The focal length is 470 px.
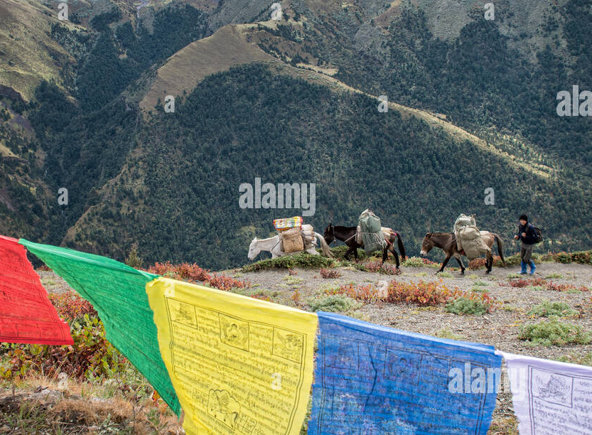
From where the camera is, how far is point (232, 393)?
314 cm

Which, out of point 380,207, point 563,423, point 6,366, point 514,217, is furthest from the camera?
point 380,207

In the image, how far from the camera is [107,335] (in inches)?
170

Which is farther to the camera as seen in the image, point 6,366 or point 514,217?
point 514,217

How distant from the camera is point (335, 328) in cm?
289

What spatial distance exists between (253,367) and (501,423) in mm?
3215

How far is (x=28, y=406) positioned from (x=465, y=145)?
7909cm

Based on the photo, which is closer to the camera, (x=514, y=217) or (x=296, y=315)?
(x=296, y=315)

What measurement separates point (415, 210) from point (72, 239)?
177ft

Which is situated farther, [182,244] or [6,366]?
[182,244]

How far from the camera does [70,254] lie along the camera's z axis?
4.20 meters

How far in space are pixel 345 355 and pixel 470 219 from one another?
14719 millimetres

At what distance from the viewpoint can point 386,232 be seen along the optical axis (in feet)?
61.0

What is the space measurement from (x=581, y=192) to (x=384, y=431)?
7153cm

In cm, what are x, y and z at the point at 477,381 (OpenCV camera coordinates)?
(107, 97, 283)

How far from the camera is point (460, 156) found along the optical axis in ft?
246

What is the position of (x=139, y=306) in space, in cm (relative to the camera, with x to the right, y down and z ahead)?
(-126, 72, 375)

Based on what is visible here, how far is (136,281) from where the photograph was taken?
3685 millimetres

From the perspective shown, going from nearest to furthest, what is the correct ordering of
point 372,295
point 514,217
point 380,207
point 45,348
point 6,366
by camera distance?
1. point 6,366
2. point 45,348
3. point 372,295
4. point 514,217
5. point 380,207

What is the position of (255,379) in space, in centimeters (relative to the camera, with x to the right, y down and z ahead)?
(-26, 105, 302)

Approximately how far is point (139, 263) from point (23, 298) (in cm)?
1090

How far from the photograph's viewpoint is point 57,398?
3843mm

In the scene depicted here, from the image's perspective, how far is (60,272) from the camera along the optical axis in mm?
4419
